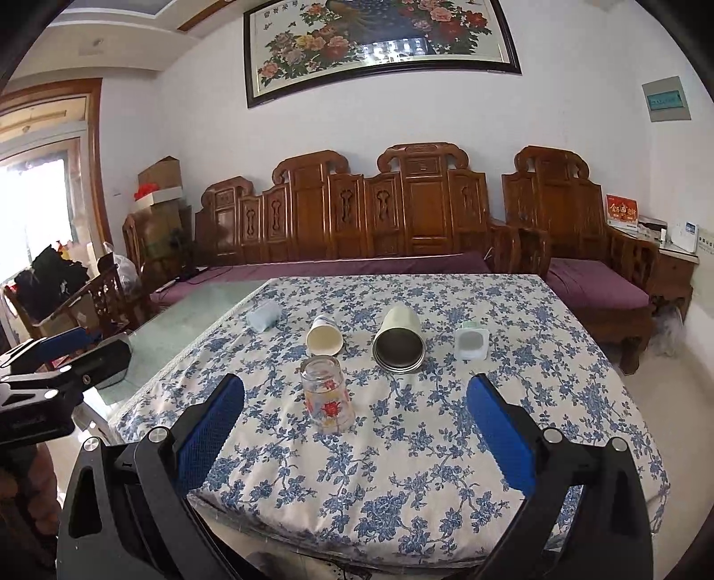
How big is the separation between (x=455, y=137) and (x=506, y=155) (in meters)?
0.318

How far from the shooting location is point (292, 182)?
5.333 ft

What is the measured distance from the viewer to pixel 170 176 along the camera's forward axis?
175.0 cm

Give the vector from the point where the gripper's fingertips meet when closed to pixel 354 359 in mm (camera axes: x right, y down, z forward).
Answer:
(-4, 78, 397)

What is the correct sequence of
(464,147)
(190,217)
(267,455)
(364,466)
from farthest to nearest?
(190,217) → (464,147) → (267,455) → (364,466)

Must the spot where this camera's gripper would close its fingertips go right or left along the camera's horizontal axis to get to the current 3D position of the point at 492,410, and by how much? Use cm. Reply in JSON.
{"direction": "right", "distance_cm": 5.1}

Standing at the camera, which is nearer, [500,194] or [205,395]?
[205,395]

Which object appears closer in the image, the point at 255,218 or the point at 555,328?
the point at 555,328

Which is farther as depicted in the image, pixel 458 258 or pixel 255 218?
pixel 255 218

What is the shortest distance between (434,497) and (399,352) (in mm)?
265

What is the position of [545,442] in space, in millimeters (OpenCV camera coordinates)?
(59, 44, 62)

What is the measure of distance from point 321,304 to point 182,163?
6.927ft

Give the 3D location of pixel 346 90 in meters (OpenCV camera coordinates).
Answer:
(-0.054, -1.297, 1.334)

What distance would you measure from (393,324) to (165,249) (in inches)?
77.86

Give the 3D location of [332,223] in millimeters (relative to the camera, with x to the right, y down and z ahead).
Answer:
(-139, -466, 1613)

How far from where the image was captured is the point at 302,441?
13.99 inches

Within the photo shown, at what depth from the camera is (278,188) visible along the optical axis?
1.665m

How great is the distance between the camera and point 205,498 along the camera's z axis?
26.4cm

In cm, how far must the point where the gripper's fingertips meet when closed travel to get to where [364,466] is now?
24.9

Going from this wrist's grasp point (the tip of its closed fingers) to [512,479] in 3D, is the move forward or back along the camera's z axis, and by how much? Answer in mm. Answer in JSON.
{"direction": "back", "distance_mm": 66}

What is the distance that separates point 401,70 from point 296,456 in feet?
6.011

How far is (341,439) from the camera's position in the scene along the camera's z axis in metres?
0.354

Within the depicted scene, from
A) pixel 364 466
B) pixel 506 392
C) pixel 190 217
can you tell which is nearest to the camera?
pixel 364 466

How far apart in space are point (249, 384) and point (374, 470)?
0.296 meters

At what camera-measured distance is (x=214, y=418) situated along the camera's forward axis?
3.32 inches

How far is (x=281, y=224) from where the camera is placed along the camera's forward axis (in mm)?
1713

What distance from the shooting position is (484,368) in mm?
446
